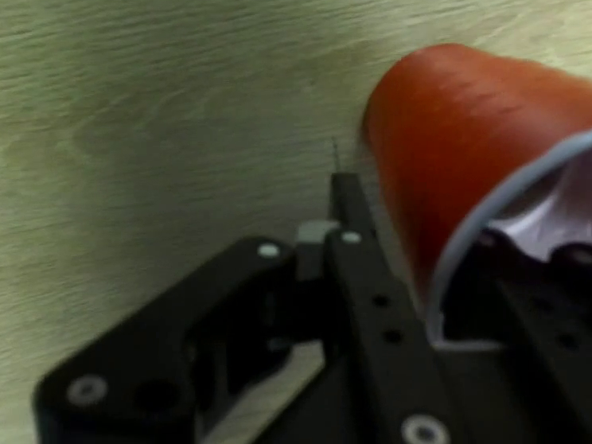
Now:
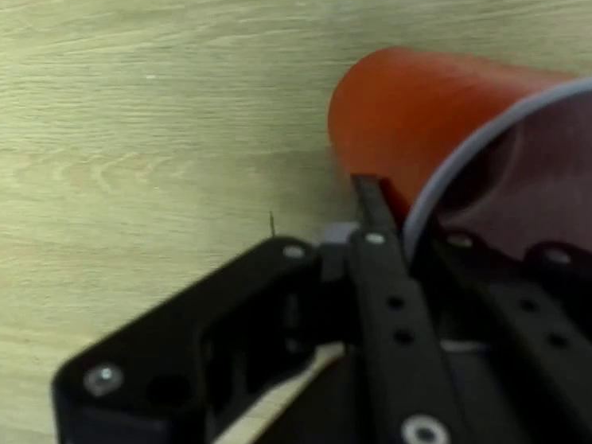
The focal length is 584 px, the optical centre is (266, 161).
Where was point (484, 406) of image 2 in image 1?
on the gripper
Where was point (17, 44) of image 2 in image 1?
out of view
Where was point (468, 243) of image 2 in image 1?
on the gripper
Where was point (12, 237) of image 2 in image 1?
out of view
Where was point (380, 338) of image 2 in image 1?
on the gripper
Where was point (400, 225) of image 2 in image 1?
on the gripper
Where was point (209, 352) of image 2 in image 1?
on the gripper
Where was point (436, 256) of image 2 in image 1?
on the gripper
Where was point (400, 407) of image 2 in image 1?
on the gripper
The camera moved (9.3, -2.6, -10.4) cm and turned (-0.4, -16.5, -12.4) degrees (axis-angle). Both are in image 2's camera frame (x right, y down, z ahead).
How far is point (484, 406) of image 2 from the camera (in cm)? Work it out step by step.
In image 1: it moves with the camera, so can't triangulate
Depth: about 8.4 cm
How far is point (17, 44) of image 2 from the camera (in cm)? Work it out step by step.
In image 1: out of view, so can't triangulate
Depth: about 32.4 cm
